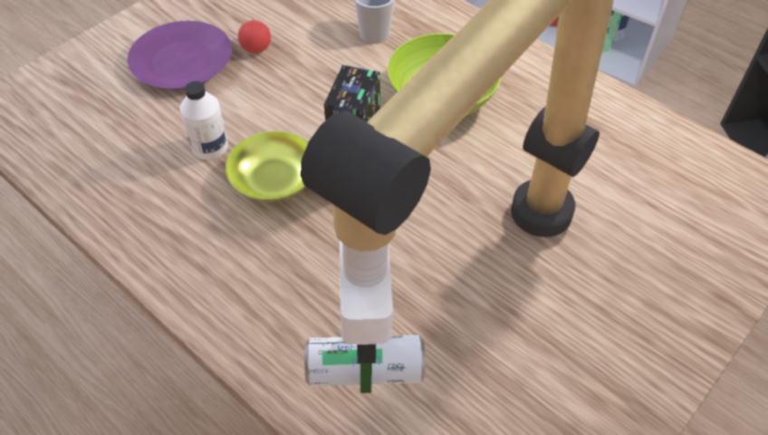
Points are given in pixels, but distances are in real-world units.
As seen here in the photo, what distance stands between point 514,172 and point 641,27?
1.530 m

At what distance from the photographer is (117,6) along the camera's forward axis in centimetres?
258.9

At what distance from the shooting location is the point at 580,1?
31.78 inches

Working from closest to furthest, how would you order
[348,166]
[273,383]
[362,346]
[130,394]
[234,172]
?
[348,166], [362,346], [273,383], [234,172], [130,394]

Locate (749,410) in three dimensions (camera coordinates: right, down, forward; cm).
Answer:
(82.2, 43.5, 169.1)

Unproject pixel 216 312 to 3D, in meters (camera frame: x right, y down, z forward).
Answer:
(-0.239, 0.135, 1.076)

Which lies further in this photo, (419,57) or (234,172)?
(419,57)

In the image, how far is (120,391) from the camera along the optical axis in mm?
1715

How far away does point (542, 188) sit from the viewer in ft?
3.618

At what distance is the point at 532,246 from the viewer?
114.8 cm

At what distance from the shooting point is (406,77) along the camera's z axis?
135.1 cm

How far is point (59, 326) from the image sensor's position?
1.819 metres

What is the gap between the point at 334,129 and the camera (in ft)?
1.954

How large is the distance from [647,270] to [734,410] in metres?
0.780

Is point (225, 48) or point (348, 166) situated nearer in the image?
point (348, 166)

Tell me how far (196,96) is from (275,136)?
0.486ft

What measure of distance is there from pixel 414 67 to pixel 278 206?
37.7 cm
